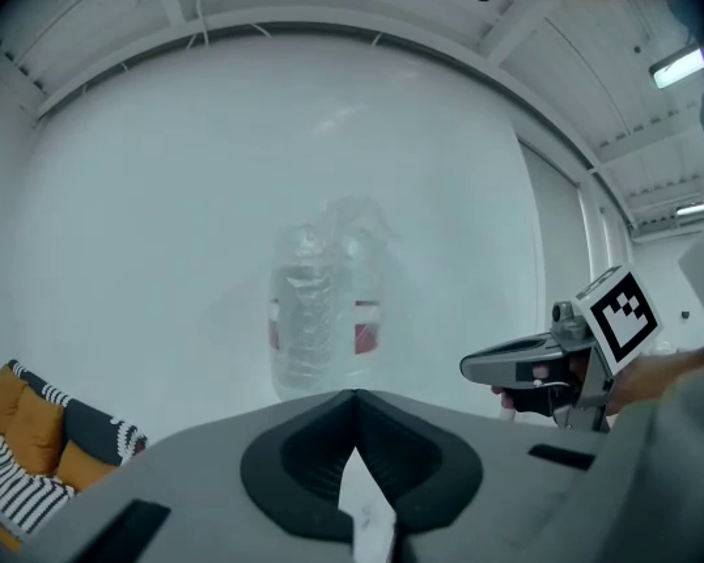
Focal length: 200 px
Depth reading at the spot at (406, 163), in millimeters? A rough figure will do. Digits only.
703
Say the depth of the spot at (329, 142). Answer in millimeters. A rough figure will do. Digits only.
656
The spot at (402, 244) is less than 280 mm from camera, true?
no
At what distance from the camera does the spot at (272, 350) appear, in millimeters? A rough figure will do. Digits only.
375
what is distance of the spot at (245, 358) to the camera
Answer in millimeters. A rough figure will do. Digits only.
537
